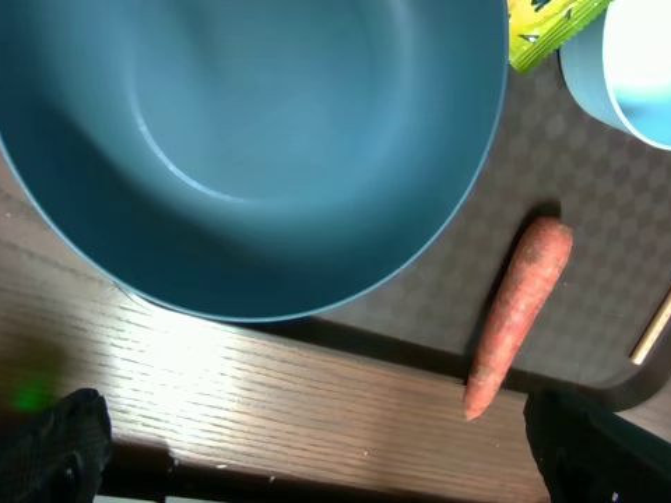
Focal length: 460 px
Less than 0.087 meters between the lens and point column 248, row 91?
No
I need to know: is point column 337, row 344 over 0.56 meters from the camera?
No
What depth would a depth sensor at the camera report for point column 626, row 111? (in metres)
0.268 meters
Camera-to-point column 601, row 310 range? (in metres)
0.326 meters
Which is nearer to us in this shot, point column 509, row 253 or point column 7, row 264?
Point column 7, row 264
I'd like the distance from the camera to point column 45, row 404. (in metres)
0.251 meters
